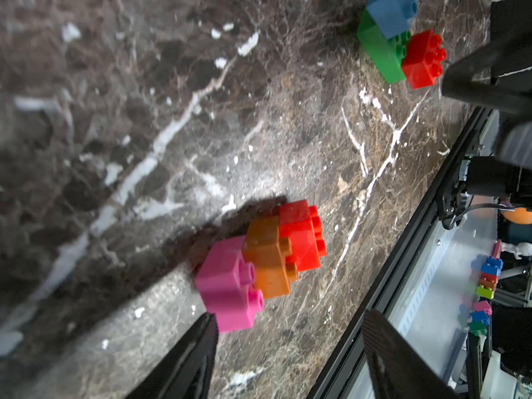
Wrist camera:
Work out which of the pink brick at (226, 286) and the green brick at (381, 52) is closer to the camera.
pink brick

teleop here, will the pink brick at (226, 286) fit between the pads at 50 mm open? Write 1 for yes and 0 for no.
1

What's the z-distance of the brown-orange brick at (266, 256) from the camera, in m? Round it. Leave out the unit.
0.12

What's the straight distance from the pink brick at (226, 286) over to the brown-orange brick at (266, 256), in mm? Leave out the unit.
24

